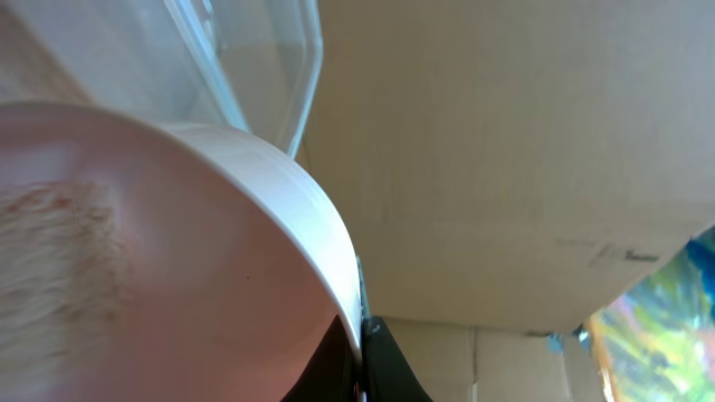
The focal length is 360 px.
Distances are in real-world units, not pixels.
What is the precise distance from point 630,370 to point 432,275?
0.806 metres

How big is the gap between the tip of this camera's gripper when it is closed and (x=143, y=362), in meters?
0.073

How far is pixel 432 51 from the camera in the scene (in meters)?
0.482

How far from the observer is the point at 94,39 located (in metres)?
0.218

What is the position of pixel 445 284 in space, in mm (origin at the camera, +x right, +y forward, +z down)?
(253, 1062, 240)

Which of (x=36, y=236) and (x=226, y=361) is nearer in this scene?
(x=36, y=236)

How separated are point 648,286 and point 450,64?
1367 millimetres

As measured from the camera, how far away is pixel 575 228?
0.748m

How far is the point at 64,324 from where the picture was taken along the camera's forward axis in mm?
105

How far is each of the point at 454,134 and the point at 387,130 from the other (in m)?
0.110

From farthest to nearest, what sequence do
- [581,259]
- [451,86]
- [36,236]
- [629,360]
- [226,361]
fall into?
[629,360]
[581,259]
[451,86]
[226,361]
[36,236]

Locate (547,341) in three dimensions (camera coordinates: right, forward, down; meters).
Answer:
(0.667, 1.268, 0.490)

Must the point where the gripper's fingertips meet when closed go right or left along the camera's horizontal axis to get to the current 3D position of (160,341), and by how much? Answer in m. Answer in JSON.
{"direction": "left", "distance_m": 0.064}

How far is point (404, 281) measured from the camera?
3.566 feet

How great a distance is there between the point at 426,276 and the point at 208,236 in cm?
97.3

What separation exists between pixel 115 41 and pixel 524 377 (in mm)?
1405

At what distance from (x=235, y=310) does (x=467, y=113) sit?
510 millimetres

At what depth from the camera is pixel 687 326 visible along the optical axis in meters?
1.253

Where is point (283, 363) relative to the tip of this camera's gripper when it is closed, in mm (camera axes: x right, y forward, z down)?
(-24, 25, 20)

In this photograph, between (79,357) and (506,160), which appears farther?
(506,160)

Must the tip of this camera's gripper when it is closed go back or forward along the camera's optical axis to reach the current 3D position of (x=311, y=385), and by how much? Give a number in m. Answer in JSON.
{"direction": "back", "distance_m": 0.036}

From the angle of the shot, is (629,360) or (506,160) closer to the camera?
(506,160)

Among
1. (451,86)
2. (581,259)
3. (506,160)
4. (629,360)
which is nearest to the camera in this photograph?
(451,86)

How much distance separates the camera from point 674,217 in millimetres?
672

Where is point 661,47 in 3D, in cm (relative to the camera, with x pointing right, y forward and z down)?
(36.3, 43.0, -18.5)

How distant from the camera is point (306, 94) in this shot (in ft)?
1.087

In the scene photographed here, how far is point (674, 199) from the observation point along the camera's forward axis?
632 millimetres
